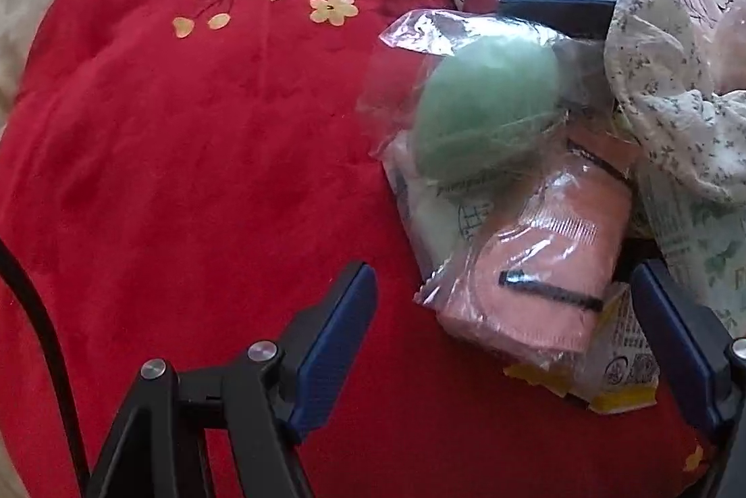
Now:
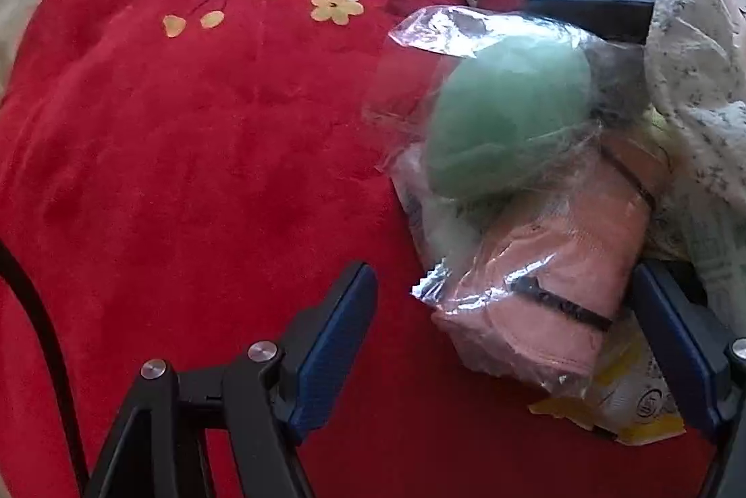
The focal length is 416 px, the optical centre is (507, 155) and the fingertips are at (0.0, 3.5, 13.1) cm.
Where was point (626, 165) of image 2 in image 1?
[596, 152]
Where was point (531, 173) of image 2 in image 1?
[505, 156]
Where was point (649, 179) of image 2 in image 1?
[624, 164]
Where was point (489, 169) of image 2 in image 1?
[467, 153]
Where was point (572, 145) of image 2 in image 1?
[540, 131]
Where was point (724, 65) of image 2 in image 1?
[681, 57]
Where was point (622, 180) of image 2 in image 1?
[596, 167]
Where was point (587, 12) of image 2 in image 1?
[556, 12]
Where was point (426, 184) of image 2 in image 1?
[412, 167]
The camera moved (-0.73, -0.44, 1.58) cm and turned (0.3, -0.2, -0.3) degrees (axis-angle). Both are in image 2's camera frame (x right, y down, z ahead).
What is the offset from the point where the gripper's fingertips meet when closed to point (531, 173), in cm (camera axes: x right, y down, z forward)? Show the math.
Same point in image 1: (505, 156)
Lens distortion: small
Without the rotation = (505, 156) rotated by (-0.3, 0.2, 0.3) degrees = (506, 158)
Parallax in x = 506 - 531 = -25 px
Pixels from centre = 506 - 507 = -1 px
Depth = (focal length * move right - pixels from centre * move ahead) / parallax = (416 * (-0.73) - (-1) * 1.58) / (-25) = (-303.68 - (-1.58)) / (-25) = -302.1 / (-25) = 12.1 cm
Right of the camera = (x - centre x) * depth / focal length = (531 - 507) * 12.1 / 416 = 0.7 cm
Down from the camera = (y - centre y) * depth / focal length = (173 - 155) * 12.1 / 416 = 0.5 cm
From the fingertips = (right, down, depth) - fingertips = (0.7, 0.5, 12.1) - (0.0, 3.5, 13.1) = (0.7, -3.0, -1.0) cm
Is that point where the fingertips would close? no
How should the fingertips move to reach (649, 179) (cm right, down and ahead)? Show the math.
Same point in image 1: (624, 164)
Lens distortion: too large to triangulate
Depth ~ 12.1 cm
Right of the camera ~ 4.3 cm
Down from the camera ~ 0.7 cm
From the fingertips = (right, down, depth) - fingertips = (4.3, 0.7, 12.1) - (0.0, 3.5, 13.1) = (4.3, -2.8, -1.0) cm
Is that point where the fingertips would close? no
